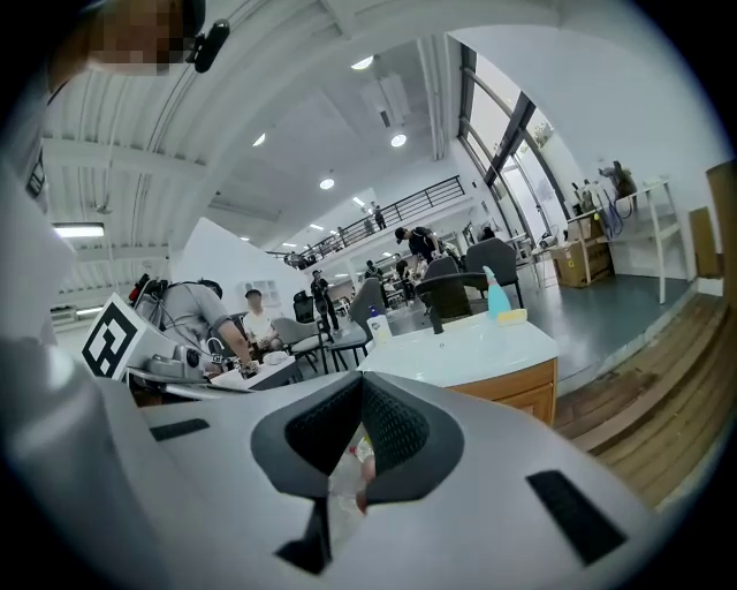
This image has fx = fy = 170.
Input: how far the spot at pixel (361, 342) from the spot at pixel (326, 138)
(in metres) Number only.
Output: 5.60
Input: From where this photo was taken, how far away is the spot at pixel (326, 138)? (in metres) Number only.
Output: 4.01
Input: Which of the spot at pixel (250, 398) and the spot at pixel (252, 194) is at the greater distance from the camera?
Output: spot at pixel (252, 194)
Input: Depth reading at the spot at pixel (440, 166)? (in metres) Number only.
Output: 5.28
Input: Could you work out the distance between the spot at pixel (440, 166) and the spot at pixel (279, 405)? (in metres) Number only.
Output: 7.45
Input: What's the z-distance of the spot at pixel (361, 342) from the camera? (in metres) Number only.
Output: 1.18
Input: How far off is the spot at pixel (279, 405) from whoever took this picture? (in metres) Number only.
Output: 0.06
